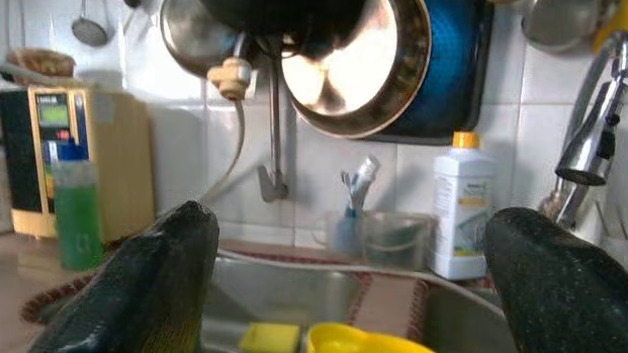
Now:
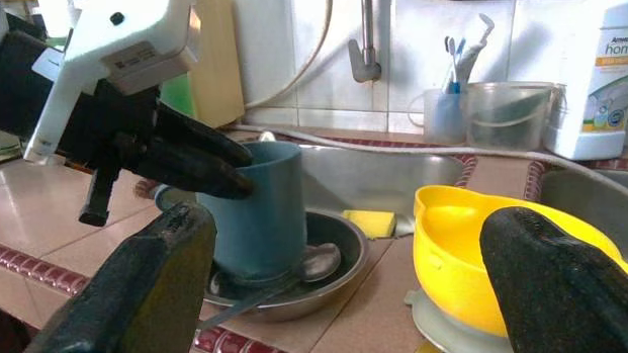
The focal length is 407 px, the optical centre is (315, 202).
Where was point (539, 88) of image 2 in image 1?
[419, 219]
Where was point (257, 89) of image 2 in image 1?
[169, 199]
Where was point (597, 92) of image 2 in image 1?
[461, 225]
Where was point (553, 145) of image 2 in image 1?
[433, 265]
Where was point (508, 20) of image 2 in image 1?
[392, 160]
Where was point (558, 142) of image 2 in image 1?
[437, 263]
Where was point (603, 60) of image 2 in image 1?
[463, 200]
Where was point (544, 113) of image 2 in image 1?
[424, 239]
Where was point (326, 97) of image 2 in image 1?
[236, 211]
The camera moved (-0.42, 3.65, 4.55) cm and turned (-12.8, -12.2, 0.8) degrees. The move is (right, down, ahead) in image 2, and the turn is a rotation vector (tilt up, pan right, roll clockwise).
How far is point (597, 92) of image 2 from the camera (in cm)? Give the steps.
In image 1: (461, 225)
Lens distortion: small
Without the rotation = (461, 225) rotated by (12.8, 12.2, -0.8) degrees = (572, 128)
Disparity in y = 128 - 92 = 36 px
Pixels from centre = 128 - 202 = -74 px
Depth = (focal length · move down - pixels from centre · move ahead) / disparity = (407 · 3.65 - (-74) · 4.55) / 36 = (1485.55 - (-336.7)) / 36 = 1822.25 / 36 = 50.6 cm
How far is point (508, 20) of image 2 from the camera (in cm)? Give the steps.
In image 1: (392, 160)
Lens distortion: small
Without the rotation = (392, 160) rotated by (12.8, 12.2, -0.8) degrees = (493, 56)
Disparity in y = 56 - 20 = 36 px
Pixels from centre = 56 - 202 = -146 px
Depth = (focal length · move down - pixels from centre · move ahead) / disparity = (407 · 3.65 - (-146) · 4.55) / 36 = (1485.55 - (-664.3)) / 36 = 2149.85 / 36 = 59.7 cm
